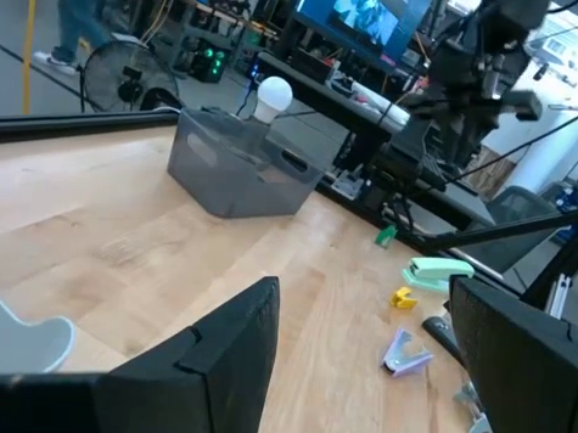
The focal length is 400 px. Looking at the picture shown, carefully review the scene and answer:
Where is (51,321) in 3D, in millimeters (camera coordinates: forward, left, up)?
(176, 100, -45)

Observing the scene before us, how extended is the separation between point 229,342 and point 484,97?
1.734ft

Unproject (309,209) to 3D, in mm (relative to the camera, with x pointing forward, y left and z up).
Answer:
(653, -36, 11)

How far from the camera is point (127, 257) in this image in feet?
1.162

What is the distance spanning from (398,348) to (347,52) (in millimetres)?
1082

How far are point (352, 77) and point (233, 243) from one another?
1.118 m

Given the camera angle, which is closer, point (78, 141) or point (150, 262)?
point (150, 262)

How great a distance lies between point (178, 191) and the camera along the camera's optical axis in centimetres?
49.9

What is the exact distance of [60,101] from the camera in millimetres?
2621

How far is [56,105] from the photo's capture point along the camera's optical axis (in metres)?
2.537

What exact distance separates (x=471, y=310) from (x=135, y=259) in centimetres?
32.1

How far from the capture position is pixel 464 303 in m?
0.093

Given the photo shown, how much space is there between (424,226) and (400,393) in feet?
1.542

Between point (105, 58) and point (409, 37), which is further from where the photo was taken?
point (105, 58)

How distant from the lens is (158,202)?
0.455 metres

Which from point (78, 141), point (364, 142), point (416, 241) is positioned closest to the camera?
point (78, 141)

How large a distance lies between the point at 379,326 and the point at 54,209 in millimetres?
343

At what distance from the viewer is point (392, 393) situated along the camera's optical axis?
1.158ft

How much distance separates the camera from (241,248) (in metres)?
0.453

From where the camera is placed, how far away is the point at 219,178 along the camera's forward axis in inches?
18.54

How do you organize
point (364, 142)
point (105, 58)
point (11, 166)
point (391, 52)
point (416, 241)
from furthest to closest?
point (105, 58) > point (391, 52) > point (364, 142) > point (416, 241) > point (11, 166)

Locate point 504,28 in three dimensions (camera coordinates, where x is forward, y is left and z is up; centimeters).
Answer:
(44.8, -25.8, 22.6)
